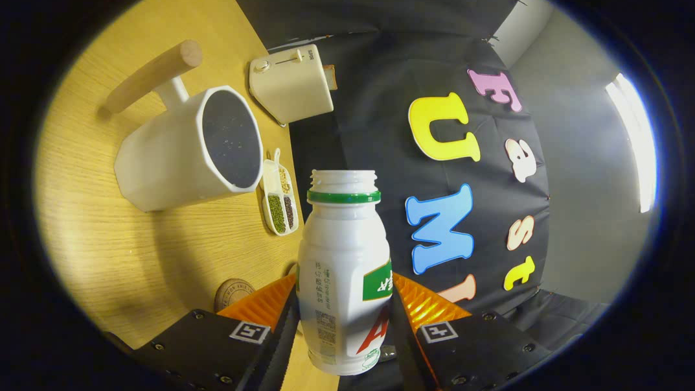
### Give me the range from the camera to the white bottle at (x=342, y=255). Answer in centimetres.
Around 9.5 centimetres.

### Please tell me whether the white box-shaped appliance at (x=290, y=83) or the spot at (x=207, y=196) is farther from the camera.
The more distant is the white box-shaped appliance at (x=290, y=83).

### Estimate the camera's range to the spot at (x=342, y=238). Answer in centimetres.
The depth is 9.7 centimetres.

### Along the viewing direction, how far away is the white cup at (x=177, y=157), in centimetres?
The camera is 7.5 centimetres from the white cup at (x=177, y=157).

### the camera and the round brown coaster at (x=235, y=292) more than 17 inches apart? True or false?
false

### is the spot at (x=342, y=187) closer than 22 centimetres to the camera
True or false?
true

